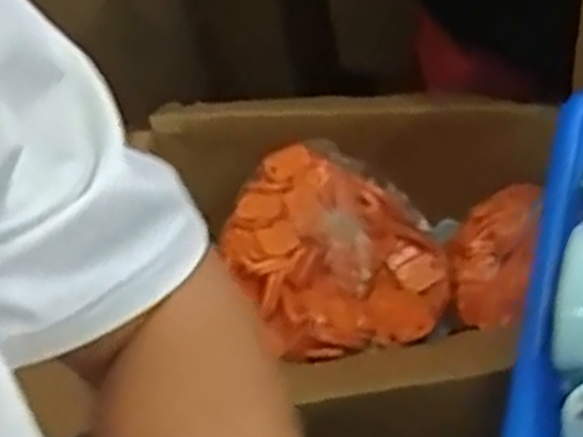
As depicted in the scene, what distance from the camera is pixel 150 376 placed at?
0.305m

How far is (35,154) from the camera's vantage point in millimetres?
270

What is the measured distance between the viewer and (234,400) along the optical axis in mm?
299

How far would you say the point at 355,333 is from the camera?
700mm

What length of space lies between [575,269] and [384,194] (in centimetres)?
45.0

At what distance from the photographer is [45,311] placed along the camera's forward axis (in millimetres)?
280

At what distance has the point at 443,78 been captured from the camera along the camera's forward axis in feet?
3.645

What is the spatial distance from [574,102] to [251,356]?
21.9 centimetres

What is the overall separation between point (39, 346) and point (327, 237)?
0.452 meters

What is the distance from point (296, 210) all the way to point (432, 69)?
17.64 inches

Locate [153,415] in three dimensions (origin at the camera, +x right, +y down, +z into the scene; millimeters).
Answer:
(-42, 63, 298)

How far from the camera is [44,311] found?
0.280m

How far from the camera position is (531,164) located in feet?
2.746

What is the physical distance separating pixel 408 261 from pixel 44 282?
0.501 meters

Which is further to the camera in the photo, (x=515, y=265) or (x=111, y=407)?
(x=515, y=265)

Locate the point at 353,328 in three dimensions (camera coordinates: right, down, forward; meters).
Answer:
(0.048, 0.085, 0.699)

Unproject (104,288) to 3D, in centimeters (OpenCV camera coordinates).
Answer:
(-5.4, 2.2, 29.2)

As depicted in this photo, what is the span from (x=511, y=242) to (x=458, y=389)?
0.828 feet

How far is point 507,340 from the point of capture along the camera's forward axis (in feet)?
2.432
